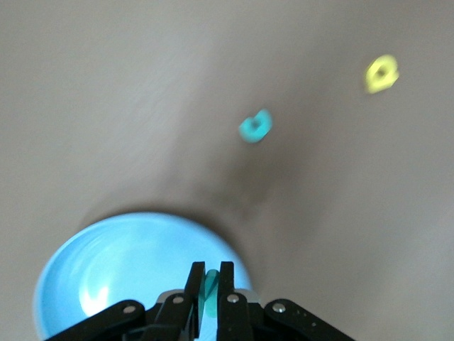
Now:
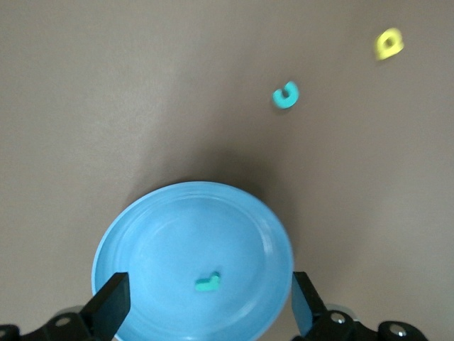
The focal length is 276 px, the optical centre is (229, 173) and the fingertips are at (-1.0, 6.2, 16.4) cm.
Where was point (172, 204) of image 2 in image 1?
[124, 232]
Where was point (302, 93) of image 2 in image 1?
[275, 123]
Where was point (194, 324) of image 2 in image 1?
out of view
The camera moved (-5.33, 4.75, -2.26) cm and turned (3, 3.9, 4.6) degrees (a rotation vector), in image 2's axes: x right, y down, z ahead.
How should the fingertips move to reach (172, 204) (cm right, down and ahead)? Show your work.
Match in image 1: (124, 232)
Lens distortion: small
Without the rotation = (124, 232) rotated by (-3, -3.9, -4.6) degrees = (106, 259)
Parallax in x = 106 − 172 = -66 px
Pixels from centre = 106 − 229 = -123 px
Depth = (focal length × move right − pixels from centre × move ahead) ÷ parallax = (276 × (-5.33) − (-123) × (-2.26)) ÷ (-66) = (-1471.08 − 277.98) ÷ (-66) = -1749.06 ÷ (-66) = 26.5 cm
Right of the camera = (x − centre x) × depth ÷ focal length = (172 − 229) × 26.5 ÷ 276 = -5.5 cm
Down from the camera = (y − centre y) × depth ÷ focal length = (204 − 173) × 26.5 ÷ 276 = 3.0 cm
Offset = (right, down, depth) − fingertips = (-5.5, 3.0, 26.5) − (-1.0, 6.2, 16.4) = (-4.5, -3.2, 10.1) cm
Between the fingers? no
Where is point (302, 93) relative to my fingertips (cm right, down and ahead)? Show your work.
Match in image 1: (275, 123)
Lens distortion: small
Without the rotation = (275, 123) rotated by (-3, -3.9, -4.6) degrees = (252, 135)
Parallax in x = 252 − 302 = -50 px
Pixels from centre = 252 − 229 = 23 px
Depth = (focal length × move right − pixels from centre × move ahead) ÷ parallax = (276 × (-5.33) − 23 × (-2.26)) ÷ (-50) = (-1471.08 − (-51.98)) ÷ (-50) = -1419.1 ÷ (-50) = 28.4 cm
Right of the camera = (x − centre x) × depth ÷ focal length = (302 − 229) × 28.4 ÷ 276 = 7.5 cm
Down from the camera = (y − centre y) × depth ÷ focal length = (93 − 173) × 28.4 ÷ 276 = -8.2 cm
Offset = (right, down, depth) − fingertips = (7.5, -8.2, 28.4) − (-1.0, 6.2, 16.4) = (8.5, -14.4, 12.0) cm
Between the fingers? no
